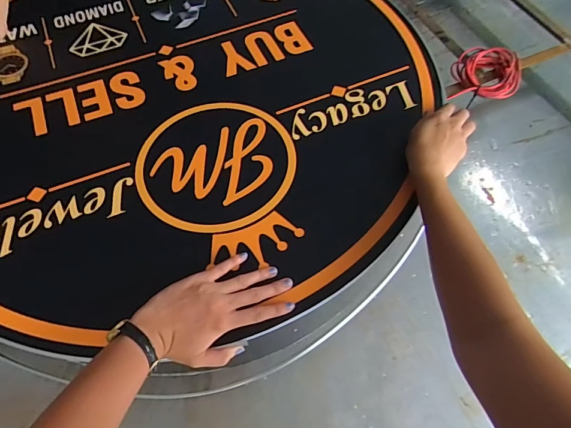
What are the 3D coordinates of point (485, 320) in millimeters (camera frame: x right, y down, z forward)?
(184, 98, 354)

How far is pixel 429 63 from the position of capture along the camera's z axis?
69.0cm

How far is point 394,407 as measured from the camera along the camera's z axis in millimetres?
553

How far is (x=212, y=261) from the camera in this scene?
1.641 ft

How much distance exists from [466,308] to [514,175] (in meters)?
0.532

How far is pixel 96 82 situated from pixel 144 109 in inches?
4.38

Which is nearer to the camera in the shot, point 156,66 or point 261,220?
point 261,220

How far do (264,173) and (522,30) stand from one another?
2.997 feet

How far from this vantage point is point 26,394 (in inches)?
22.70

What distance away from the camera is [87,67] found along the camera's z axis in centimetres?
68.7

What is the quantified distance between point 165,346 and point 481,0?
123.7 cm

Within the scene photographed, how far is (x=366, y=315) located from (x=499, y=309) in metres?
0.273

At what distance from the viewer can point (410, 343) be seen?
60.3cm

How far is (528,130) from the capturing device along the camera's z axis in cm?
84.8

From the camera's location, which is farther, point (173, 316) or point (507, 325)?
point (173, 316)

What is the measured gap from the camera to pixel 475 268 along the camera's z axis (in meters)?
0.393

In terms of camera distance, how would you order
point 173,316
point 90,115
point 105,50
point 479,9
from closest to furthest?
point 173,316
point 90,115
point 105,50
point 479,9

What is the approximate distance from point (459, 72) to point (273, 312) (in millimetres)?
656

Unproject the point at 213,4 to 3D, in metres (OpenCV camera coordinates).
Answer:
(-0.145, -0.420, 0.772)

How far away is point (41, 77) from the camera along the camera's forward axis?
2.211 ft

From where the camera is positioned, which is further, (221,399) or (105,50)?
(105,50)

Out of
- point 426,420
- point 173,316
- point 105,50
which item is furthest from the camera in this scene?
point 105,50

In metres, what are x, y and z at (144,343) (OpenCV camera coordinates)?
(-0.142, 0.131, 0.388)
